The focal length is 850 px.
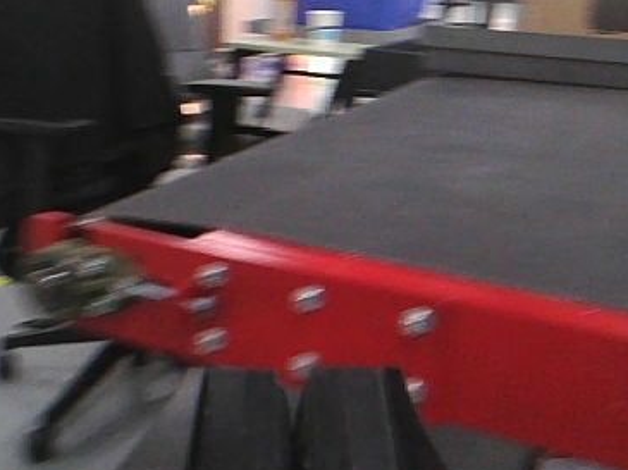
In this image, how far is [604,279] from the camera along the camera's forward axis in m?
0.65

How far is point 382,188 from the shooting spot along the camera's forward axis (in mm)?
872

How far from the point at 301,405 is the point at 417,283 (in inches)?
20.66

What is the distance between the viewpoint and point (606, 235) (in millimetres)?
743

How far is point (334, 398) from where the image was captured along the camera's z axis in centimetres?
10.4

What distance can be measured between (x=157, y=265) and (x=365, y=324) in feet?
0.60

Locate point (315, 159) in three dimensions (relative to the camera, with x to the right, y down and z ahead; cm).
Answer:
(0.3, -8.8, 97.7)

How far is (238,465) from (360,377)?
2.2 centimetres

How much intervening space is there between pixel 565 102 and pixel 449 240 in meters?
0.70

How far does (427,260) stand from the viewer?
0.68m

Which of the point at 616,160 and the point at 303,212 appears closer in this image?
the point at 303,212

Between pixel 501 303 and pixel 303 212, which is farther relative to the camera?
pixel 303 212

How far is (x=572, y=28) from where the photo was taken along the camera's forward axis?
1372mm

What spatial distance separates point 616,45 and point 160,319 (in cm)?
97.4

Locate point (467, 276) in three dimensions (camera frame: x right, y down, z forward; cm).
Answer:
(11.5, 3.1, 64.5)

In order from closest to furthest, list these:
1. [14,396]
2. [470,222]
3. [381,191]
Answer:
[470,222] → [381,191] → [14,396]

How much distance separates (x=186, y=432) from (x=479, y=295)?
1.731ft

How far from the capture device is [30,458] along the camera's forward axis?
169.2 centimetres

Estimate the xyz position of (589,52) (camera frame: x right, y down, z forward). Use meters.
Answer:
(0.452, -0.300, 1.395)

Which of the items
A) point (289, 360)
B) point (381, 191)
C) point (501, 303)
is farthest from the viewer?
point (381, 191)

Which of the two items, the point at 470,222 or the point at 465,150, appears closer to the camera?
the point at 470,222

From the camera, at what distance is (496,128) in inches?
45.25

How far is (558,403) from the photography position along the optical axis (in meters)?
0.56
